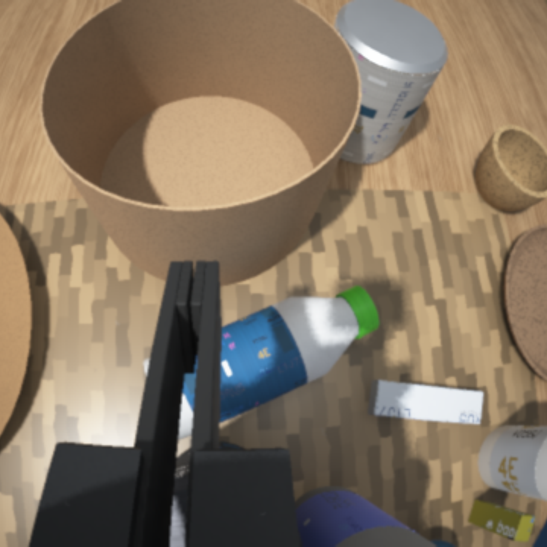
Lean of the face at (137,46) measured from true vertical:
0°
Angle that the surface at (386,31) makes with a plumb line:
90°
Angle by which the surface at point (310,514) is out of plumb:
0°
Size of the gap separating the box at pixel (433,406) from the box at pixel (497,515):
5.7 cm
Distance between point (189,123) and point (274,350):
19.3 cm
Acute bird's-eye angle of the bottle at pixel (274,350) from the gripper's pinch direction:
23°
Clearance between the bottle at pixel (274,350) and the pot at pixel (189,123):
2.6 cm
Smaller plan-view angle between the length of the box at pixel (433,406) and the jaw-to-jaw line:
11°
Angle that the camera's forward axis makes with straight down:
18°
